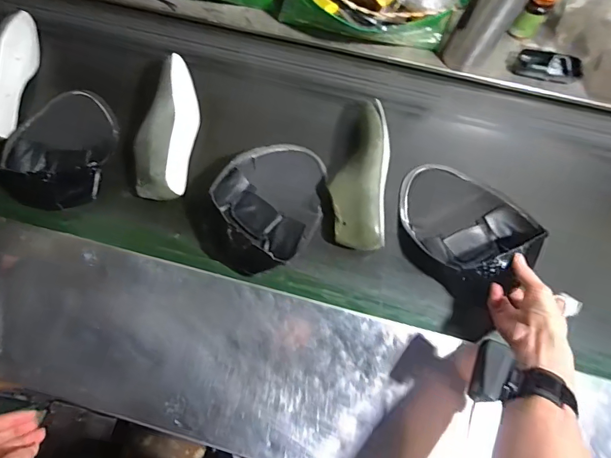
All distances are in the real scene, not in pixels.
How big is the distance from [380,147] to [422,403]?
1.309 ft

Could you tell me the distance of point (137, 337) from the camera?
0.561 meters

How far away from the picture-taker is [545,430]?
1.463 feet

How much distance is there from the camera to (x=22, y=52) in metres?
0.697

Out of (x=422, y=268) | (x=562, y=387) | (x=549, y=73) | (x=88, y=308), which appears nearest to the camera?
(x=562, y=387)

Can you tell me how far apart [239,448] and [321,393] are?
13.0 centimetres

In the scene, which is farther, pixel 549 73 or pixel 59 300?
pixel 549 73

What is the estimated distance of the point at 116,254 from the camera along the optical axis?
1.914ft

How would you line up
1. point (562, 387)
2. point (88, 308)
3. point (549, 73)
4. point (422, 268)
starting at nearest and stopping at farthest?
1. point (562, 387)
2. point (88, 308)
3. point (422, 268)
4. point (549, 73)

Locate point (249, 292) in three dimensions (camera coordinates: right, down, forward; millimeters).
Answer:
(-84, 92, 592)

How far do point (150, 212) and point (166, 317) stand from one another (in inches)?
7.16

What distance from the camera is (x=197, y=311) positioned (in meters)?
0.581

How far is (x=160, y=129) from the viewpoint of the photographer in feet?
2.077

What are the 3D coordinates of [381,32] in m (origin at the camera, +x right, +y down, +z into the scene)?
(0.128, -0.341, 0.706)

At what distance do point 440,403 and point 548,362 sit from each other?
7.51 inches

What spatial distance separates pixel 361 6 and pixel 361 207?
1.228ft

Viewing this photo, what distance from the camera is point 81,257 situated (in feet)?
1.903

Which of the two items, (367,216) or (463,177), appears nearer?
(367,216)

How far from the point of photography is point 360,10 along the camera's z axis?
27.56 inches

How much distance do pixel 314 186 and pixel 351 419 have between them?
0.355 metres

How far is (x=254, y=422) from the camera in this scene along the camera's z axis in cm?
55.4

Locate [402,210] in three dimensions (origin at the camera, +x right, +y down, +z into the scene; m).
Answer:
(0.158, -0.032, 0.707)

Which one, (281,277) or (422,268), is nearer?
(281,277)
